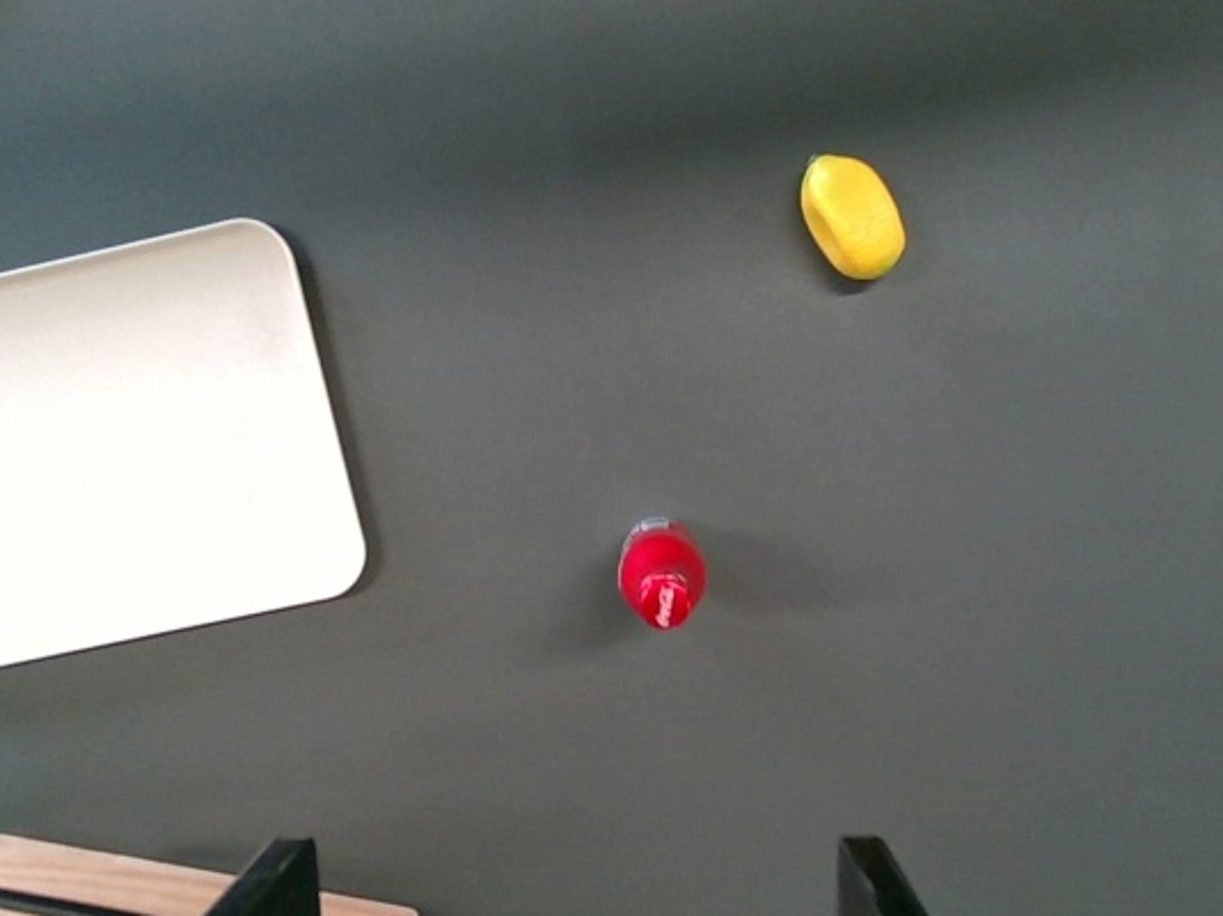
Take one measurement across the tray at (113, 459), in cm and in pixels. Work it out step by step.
True span ≈ 26.7 cm
Edges: (52, 264), (129, 637)
Span in pixels = √((129 − 52)² + (637 − 264)²) = 381 px
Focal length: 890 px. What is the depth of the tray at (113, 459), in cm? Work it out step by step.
Depth = focal length × true span ÷ span in pixels = 890 × 26.7 ÷ 381 = 62.4 cm
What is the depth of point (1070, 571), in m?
0.632
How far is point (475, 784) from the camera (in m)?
0.655
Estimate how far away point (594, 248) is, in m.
0.604
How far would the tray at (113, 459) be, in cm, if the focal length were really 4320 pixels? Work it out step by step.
Depth = focal length × true span ÷ span in pixels = 4320 × 26.7 ÷ 381 = 302.7 cm
